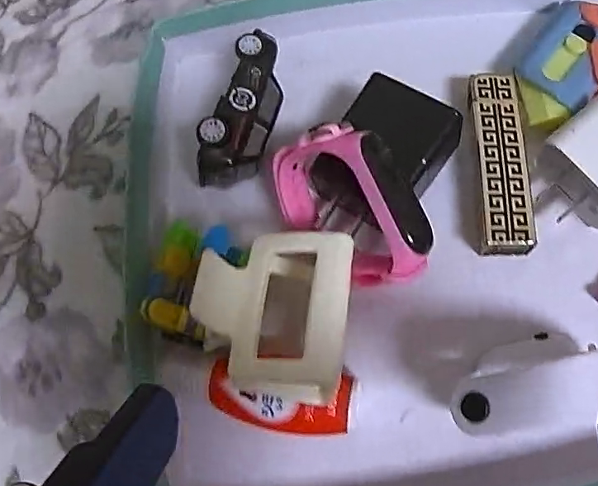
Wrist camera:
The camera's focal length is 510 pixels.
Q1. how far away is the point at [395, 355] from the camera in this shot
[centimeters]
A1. 18.9 centimeters.

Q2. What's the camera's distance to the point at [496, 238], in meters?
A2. 0.180 meters.

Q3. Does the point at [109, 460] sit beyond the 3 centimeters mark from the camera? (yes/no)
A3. Yes.

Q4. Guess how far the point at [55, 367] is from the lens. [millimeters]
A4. 215 millimeters.

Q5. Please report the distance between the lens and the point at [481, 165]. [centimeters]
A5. 19.0 centimeters.

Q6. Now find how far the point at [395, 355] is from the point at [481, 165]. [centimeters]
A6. 8.2 centimeters.

